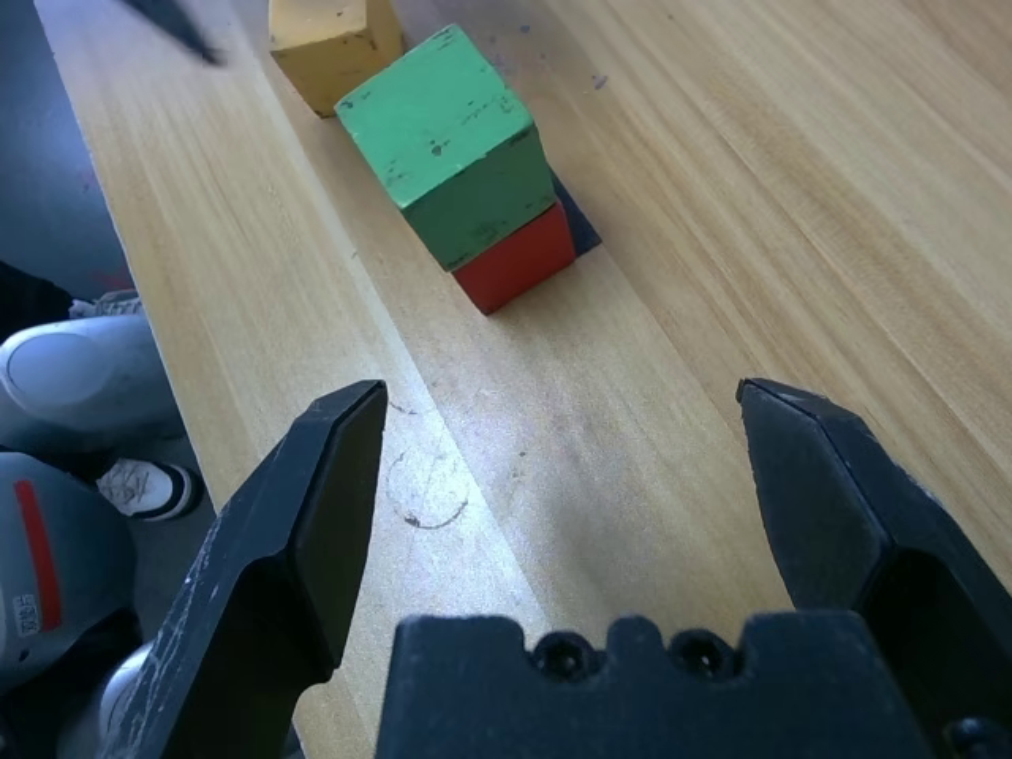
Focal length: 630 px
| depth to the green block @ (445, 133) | 154 mm. |
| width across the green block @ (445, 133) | 39 mm. |
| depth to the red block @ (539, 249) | 202 mm. |
